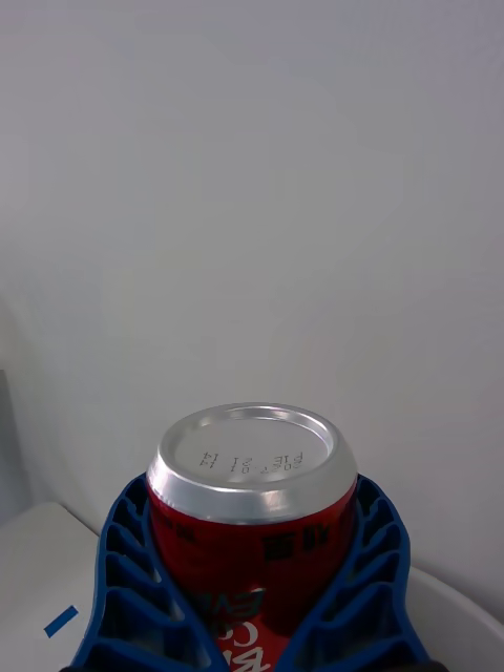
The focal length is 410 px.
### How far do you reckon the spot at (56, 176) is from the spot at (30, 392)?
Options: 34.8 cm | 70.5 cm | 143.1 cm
34.8 cm

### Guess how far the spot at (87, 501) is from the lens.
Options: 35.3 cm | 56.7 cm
56.7 cm

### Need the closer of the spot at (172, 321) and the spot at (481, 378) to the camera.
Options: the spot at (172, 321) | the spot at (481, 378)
the spot at (481, 378)

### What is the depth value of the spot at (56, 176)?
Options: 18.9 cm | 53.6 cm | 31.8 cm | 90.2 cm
31.8 cm

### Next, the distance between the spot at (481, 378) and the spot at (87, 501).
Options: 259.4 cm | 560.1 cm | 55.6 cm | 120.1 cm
55.6 cm

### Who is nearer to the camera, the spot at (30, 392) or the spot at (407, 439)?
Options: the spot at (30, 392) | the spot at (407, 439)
the spot at (407, 439)

